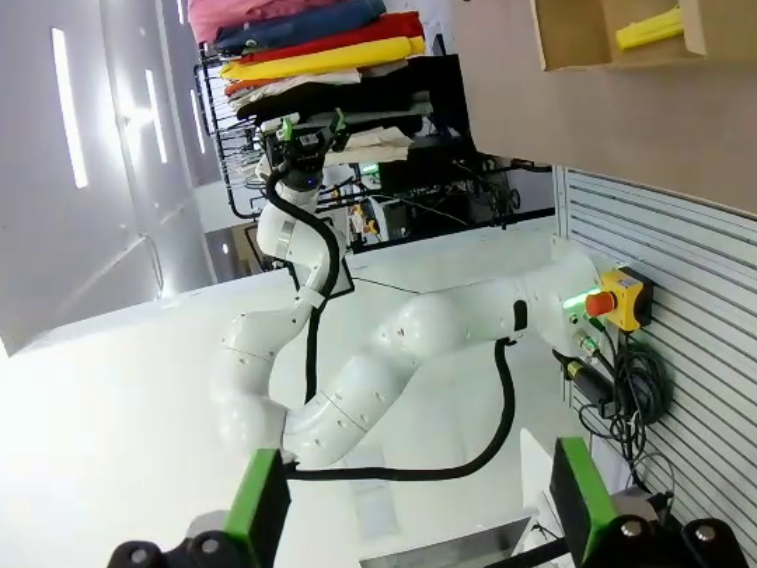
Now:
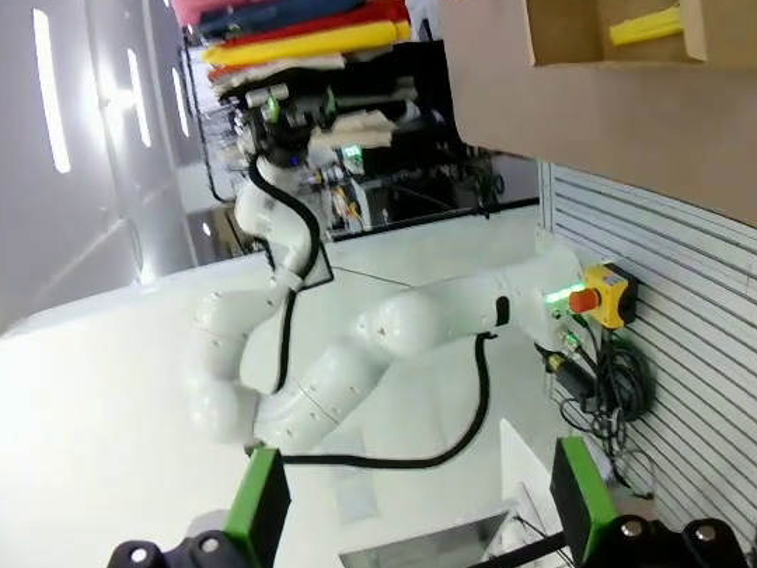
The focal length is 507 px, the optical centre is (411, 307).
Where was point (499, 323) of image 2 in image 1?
[517, 327]
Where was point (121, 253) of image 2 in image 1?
[141, 269]
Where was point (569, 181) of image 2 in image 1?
[583, 188]
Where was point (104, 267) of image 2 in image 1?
[124, 283]
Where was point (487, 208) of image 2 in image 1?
[503, 218]
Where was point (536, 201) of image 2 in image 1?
[551, 211]
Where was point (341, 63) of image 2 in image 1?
[356, 78]
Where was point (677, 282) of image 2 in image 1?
[691, 282]
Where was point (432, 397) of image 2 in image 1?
[452, 408]
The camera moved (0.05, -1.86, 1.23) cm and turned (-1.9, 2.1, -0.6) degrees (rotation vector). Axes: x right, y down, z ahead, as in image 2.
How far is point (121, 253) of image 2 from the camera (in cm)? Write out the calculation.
Match in image 1: (141, 269)
Lens distortion: too large to triangulate
Depth by eye ≈ 355.4 cm
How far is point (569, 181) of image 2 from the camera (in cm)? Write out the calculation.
Match in image 1: (583, 188)
Lens distortion: too large to triangulate
Depth by eye ≈ 85.8 cm
